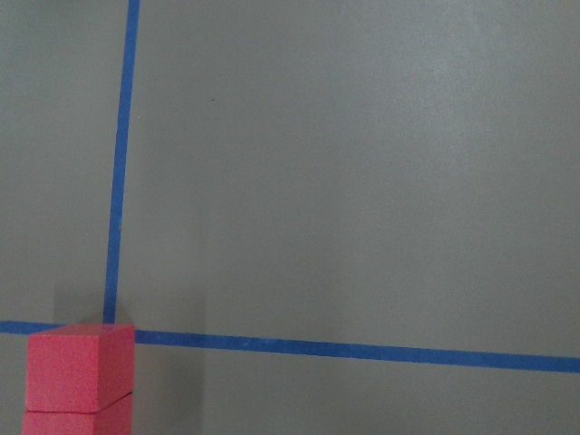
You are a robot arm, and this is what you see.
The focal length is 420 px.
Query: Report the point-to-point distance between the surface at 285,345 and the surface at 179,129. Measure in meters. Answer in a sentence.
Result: The vector from the surface at 285,345 to the surface at 179,129 has a length of 0.187m.
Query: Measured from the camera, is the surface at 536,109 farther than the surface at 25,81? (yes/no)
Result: no
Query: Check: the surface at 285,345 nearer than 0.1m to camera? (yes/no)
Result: no
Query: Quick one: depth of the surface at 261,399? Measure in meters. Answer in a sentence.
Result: Seen from the camera, the surface at 261,399 lies at a depth of 0.303m.
